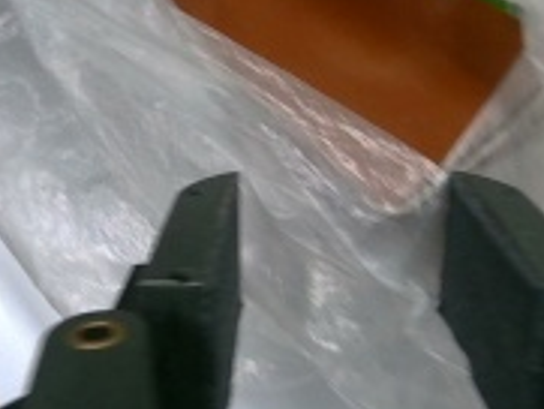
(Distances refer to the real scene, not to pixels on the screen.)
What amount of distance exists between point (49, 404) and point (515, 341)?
51 millimetres

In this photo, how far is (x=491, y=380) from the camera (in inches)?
3.29

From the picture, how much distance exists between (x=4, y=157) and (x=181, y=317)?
0.133 metres

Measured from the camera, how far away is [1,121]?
7.48 inches

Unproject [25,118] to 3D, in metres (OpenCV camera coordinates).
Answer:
(-0.070, -0.025, 0.187)

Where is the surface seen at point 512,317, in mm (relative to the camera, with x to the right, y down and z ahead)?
(28, 13, 76)

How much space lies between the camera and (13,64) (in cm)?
19.5

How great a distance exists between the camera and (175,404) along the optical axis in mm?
75

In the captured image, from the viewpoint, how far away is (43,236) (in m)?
0.174

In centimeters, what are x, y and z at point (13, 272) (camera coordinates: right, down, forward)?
(-6.8, 1.8, 17.6)

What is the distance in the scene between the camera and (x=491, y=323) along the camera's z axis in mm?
82

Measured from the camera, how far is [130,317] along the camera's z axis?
7.1 centimetres

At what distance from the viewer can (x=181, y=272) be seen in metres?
0.076

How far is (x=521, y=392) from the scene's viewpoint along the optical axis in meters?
0.076
